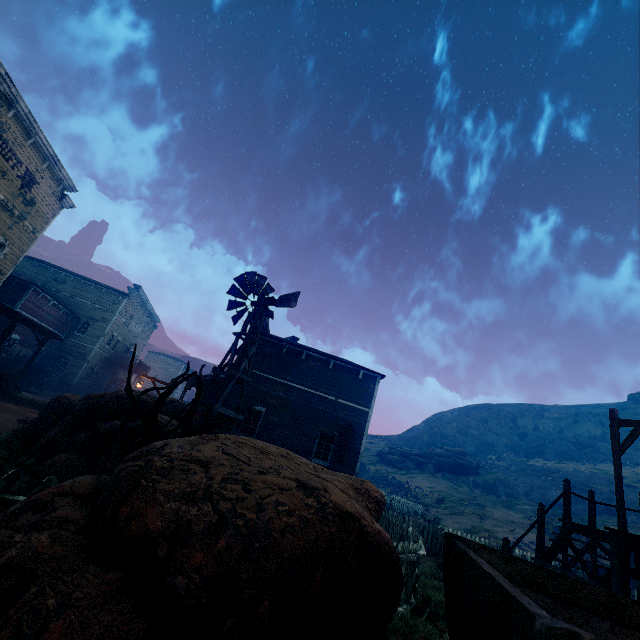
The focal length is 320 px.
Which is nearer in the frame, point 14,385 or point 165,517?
point 165,517

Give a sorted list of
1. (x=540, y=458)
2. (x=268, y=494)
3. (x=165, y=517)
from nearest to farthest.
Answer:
1. (x=165, y=517)
2. (x=268, y=494)
3. (x=540, y=458)

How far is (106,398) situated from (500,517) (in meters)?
37.3

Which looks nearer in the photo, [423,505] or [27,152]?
[27,152]

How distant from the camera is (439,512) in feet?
102

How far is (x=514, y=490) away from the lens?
4247 centimetres

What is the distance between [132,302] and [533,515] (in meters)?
48.2

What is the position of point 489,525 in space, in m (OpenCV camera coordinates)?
(14.36, 17.41, 27.11)

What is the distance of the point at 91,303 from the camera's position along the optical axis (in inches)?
1303

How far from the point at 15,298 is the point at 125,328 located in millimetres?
13290

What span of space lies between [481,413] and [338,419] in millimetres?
64132

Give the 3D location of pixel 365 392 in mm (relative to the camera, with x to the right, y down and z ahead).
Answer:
(2555, 4071, 17969)

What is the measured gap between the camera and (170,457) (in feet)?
5.19

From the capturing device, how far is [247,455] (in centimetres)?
179

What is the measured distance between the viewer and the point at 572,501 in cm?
3788

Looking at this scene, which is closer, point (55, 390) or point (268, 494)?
point (268, 494)

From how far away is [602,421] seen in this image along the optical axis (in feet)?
192

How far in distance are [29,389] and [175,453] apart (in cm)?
3176

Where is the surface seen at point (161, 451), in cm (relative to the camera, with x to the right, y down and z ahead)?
(-83, 69, 168)

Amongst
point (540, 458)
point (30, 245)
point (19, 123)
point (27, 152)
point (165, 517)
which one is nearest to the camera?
point (165, 517)

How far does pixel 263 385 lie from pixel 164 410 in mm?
10219

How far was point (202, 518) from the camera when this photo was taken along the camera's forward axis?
1260 mm

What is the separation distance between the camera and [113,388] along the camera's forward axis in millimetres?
40938
